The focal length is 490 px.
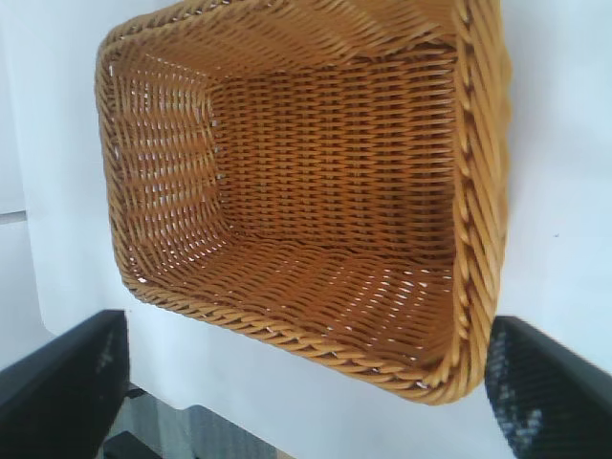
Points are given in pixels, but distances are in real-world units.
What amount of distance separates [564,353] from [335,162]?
0.762 ft

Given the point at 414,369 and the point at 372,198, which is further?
the point at 372,198

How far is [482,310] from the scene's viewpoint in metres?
0.173

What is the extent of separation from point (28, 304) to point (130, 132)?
50.7 centimetres

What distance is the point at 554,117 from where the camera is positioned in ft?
0.778

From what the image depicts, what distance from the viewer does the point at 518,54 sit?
0.244 m

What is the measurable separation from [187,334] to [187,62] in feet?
0.823

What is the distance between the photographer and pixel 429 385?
18.6cm

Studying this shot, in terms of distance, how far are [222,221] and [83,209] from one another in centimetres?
24.6

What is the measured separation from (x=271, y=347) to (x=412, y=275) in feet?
0.513

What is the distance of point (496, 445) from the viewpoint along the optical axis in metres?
0.283

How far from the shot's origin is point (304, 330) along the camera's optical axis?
255 mm

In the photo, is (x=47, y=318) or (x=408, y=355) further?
(x=47, y=318)

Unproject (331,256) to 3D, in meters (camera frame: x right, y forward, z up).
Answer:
(0.015, 0.324, -0.025)

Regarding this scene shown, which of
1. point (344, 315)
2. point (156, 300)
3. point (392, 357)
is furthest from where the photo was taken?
point (156, 300)

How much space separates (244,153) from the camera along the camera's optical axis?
14.58 inches

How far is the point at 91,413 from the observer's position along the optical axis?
0.102 meters

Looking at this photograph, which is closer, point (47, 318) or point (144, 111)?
point (144, 111)

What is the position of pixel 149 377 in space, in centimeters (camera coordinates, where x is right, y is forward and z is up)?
(-16.7, 51.8, -16.7)

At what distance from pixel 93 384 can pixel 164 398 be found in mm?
441

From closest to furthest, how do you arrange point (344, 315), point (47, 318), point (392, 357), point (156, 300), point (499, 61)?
point (499, 61) → point (392, 357) → point (344, 315) → point (156, 300) → point (47, 318)

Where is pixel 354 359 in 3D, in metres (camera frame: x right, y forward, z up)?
(0.020, 0.220, -0.063)

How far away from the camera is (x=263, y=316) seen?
11.03 inches
